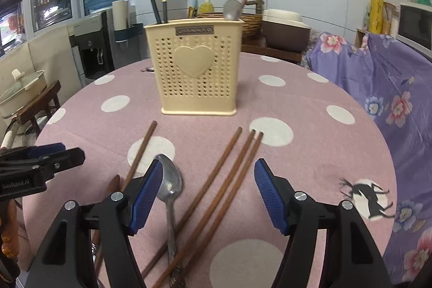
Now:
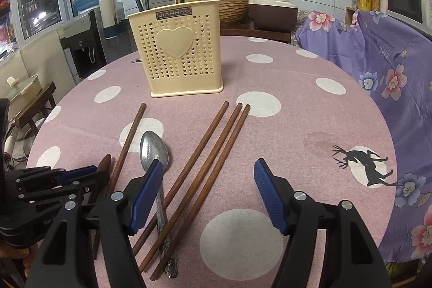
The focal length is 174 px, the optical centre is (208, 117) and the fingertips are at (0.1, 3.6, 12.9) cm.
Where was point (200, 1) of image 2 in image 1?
[223, 21]
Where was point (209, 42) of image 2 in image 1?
[228, 65]
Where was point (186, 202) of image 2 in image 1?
[198, 231]
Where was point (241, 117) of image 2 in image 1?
[254, 145]
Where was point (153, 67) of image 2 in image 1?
[167, 83]
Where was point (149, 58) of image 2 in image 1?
[163, 74]
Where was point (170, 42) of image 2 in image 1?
[187, 60]
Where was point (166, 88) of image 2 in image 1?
[178, 106]
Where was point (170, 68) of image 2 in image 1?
[184, 86]
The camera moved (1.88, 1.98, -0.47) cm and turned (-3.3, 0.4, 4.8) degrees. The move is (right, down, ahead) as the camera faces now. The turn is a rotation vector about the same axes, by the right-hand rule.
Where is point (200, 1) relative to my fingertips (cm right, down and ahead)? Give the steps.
Same point in image 1: (223, 21)
Lens distortion: too large to triangulate
Depth ≈ 19.9 cm
Right of the camera ≈ -1.1 cm
Down from the camera ≈ -15.6 cm
From the fingertips = (right, down, depth) - fingertips = (-1.1, -15.6, 19.9) - (0.1, 3.6, 12.9) = (-1.2, -19.2, 7.0) cm
Between the fingers? no
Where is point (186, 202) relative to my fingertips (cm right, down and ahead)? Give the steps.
Same point in image 1: (198, 231)
Lens distortion: too large to triangulate
Depth ≈ 14.9 cm
Right of the camera ≈ -2.1 cm
Down from the camera ≈ 8.1 cm
From the fingertips = (right, down, depth) - fingertips = (-2.1, 8.1, 14.9) - (0.1, 3.6, 12.9) = (-2.2, 4.5, 2.0) cm
Between the fingers? no
